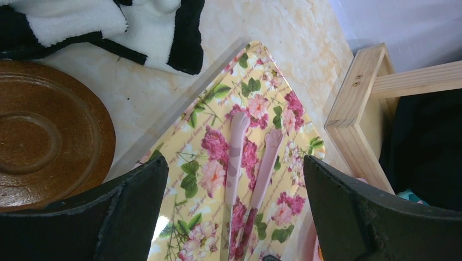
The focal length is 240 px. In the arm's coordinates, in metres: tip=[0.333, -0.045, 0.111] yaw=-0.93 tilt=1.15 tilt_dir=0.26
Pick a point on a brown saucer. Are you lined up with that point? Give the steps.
Brown saucer: pixel (58, 135)
Going straight down, the gripper lands at: (169, 161)
Offset right in the picture ≈ -0.087 m
Offset up in the picture ≈ 0.017 m
Picture right, in the arm's axes = (cos(yaw), sin(yaw)) = (cos(-0.93), sin(-0.93)) = (0.598, -0.802)
Picture up, in the arm's axes = (-sin(yaw), cos(yaw)) = (0.802, 0.598)
Move = offset right × picture right + offset up × picture up = -0.087 × (0.598, -0.802) + 0.017 × (0.802, 0.598) = (-0.038, 0.080) m
Target = tip + move = (0.333, -0.045) + (-0.038, 0.080) = (0.295, 0.035) m
Length of the move = √((-0.038)² + 0.080²) = 0.089 m
Lined up (within 0.02 m)? 0.089 ≥ 0.02, so no
